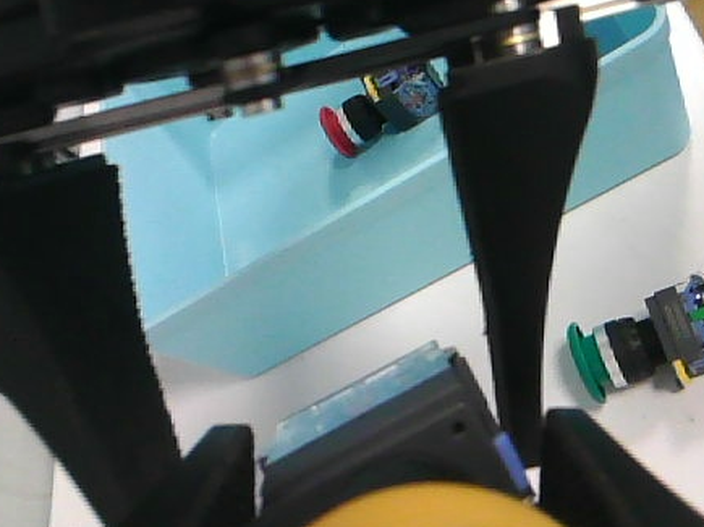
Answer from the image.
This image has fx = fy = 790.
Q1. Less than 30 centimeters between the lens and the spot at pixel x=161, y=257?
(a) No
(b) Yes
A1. a

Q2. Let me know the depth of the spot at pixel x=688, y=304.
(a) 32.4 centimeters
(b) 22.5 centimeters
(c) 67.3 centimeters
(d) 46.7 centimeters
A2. a

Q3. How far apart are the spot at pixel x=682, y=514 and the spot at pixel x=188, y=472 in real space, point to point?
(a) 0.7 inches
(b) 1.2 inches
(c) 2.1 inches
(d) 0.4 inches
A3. c

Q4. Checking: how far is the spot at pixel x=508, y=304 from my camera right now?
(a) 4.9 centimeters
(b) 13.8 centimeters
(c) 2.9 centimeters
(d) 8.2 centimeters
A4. b

